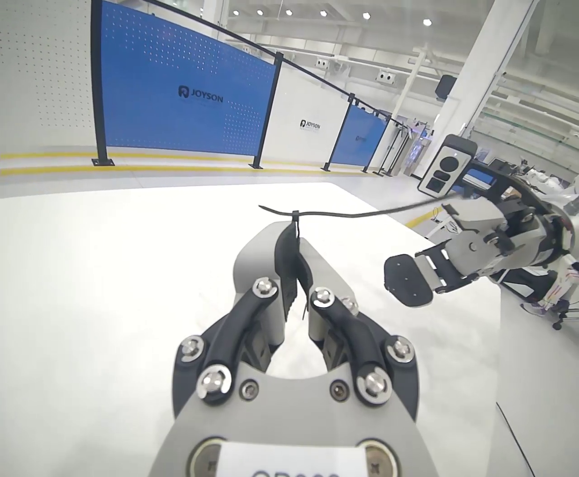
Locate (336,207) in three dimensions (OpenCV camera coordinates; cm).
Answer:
(12.3, -8.8, 60.8)

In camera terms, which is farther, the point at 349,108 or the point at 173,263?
the point at 349,108

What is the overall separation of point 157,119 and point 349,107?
108.49 inches

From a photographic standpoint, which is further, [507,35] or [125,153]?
[507,35]

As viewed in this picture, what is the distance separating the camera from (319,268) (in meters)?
0.103

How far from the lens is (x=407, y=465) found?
0.044 meters

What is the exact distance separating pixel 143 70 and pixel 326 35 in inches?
186.45

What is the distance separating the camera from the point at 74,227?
27.9 centimetres

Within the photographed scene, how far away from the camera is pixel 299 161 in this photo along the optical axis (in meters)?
3.303

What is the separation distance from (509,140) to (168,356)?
5.912 m

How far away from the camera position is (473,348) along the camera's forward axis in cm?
29.8

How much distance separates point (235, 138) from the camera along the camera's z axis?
7.921 ft

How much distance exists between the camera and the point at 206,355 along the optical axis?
0.215 feet

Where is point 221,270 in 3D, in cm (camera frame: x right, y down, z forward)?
(-9.6, 4.2, 29.0)

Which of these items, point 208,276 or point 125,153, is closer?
point 208,276

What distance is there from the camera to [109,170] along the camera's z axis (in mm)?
1639

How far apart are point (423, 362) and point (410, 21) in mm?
5882

